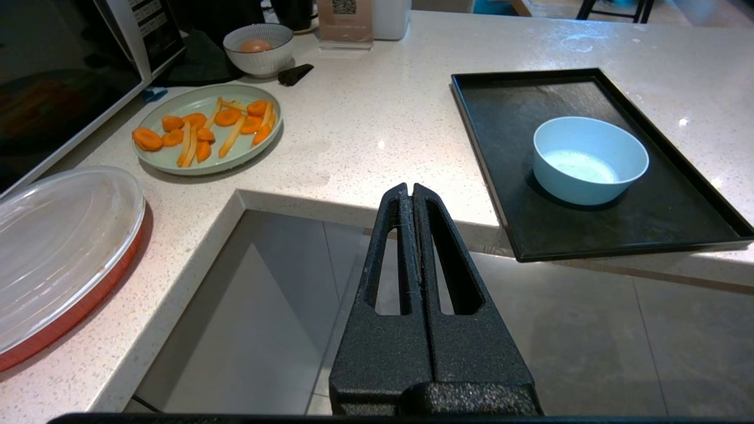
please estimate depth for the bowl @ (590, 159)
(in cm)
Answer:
About 47.4 centimeters.
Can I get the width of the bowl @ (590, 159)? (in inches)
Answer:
Best guess: 4.8 inches.
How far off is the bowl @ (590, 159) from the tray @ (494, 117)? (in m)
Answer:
Just about 0.141 meters.
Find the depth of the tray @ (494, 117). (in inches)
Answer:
About 21.5 inches.
